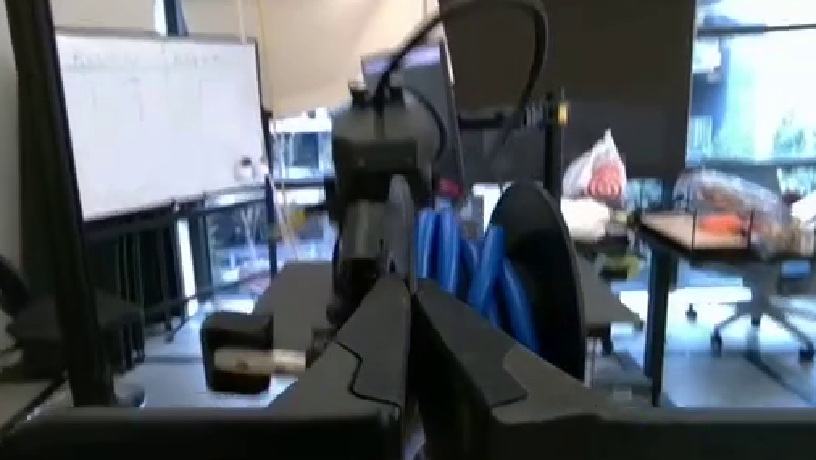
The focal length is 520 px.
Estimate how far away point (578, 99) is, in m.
3.286
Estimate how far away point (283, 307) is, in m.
1.233
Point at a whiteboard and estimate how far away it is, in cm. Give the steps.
Pixel: (162, 92)
Edges: (155, 36), (178, 199)
Span in pixels = sqrt((178 - 155)**2 + (199 - 36)**2) = 165 px
Actual span ~ 91.1 cm
Depth = focal length * actual span / span in pixels = 520 * 91.1 / 165 = 287.1 cm
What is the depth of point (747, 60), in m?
3.482
